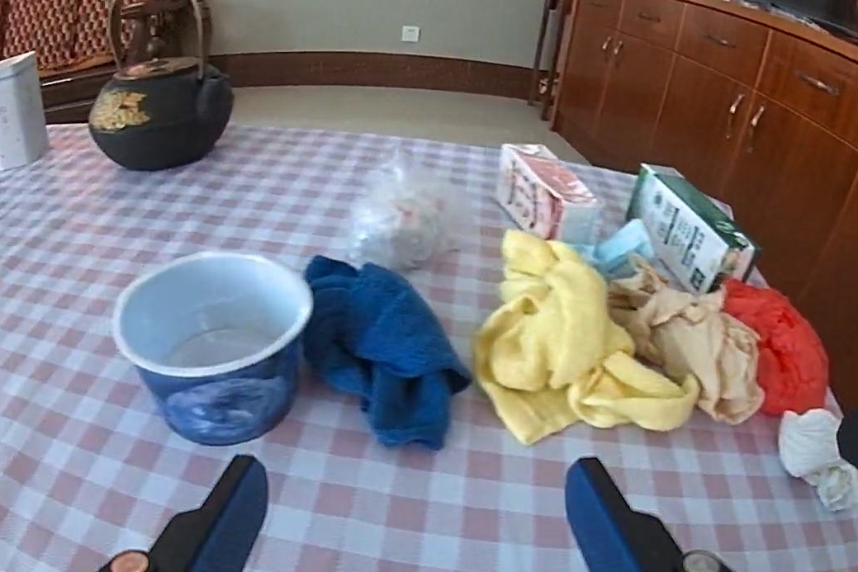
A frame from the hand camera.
### left or right: which way does the black teapot go to reach the yellow cloth at pixel (556, 361)?
right

### What displacement of the blue cloth at pixel (372, 338), in camera-frame left/right, up/down and forward/back, would make it coincide with the blue cup at pixel (211, 327)? Use millimeters.
left 85, then up 5, then forward 32

### Image question: is the yellow cloth at pixel (556, 361) up or down from the black teapot?
down

### The blue cup is staying where it is; to get the black teapot there, must it go farther from the camera or closer to it?
closer

### Is the blue cloth at pixel (372, 338) too wide for the robot's fingers, which open to 20 millimeters? True or false?
true

